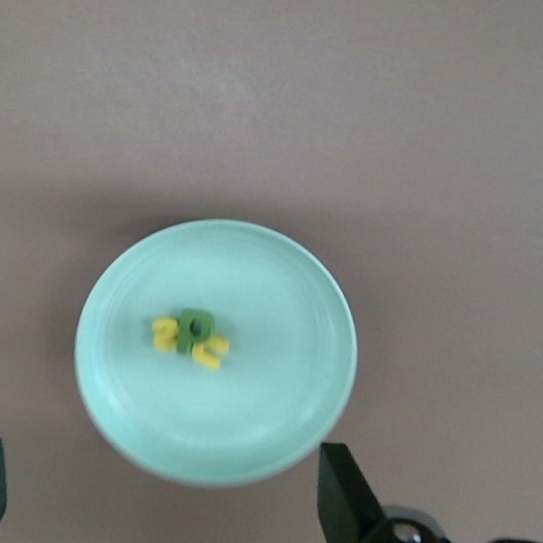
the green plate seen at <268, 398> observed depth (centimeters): 41
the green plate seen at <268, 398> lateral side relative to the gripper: right
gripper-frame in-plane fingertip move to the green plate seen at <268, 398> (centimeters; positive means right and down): 6, 7
